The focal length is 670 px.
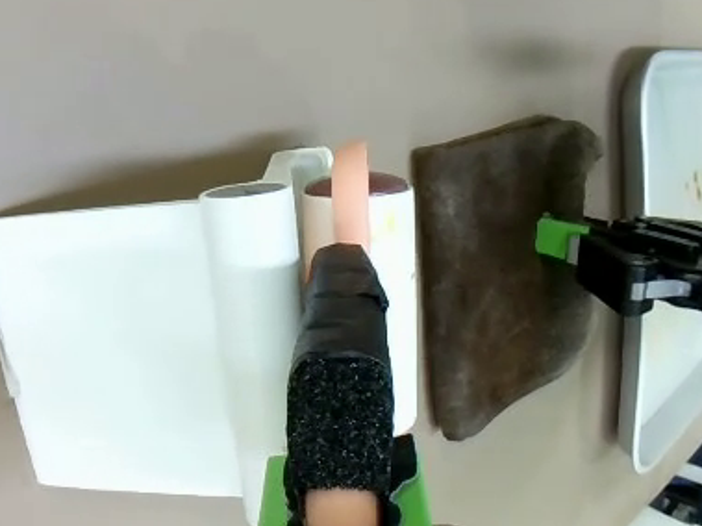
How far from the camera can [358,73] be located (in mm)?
298

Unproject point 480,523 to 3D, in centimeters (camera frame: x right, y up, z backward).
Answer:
(9.1, -17.6, -42.7)

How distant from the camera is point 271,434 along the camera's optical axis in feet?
0.616

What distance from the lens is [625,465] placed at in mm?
586

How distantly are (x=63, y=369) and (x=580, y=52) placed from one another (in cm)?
37.4

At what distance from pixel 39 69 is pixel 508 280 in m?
0.276

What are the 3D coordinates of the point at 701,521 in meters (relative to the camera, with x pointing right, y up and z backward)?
(1.202, -0.847, -1.940)

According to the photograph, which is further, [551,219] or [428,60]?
[551,219]

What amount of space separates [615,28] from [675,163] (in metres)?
0.156

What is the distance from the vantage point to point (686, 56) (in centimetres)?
48.7

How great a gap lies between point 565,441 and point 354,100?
1.072 feet

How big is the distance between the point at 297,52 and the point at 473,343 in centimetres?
18.8

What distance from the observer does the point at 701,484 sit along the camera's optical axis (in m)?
1.794

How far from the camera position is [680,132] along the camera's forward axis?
0.547 meters

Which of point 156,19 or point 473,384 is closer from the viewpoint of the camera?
point 156,19

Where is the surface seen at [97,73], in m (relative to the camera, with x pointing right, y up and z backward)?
(-0.089, 0.069, -0.220)

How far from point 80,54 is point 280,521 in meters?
0.176

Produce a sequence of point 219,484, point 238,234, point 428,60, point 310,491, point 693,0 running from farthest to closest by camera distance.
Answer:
point 693,0, point 428,60, point 219,484, point 238,234, point 310,491

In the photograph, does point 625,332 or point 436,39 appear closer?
point 436,39

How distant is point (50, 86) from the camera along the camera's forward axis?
0.689ft

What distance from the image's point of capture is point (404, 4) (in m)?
0.312

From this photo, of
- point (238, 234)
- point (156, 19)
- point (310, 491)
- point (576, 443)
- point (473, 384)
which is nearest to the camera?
point (310, 491)

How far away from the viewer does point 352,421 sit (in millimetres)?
115
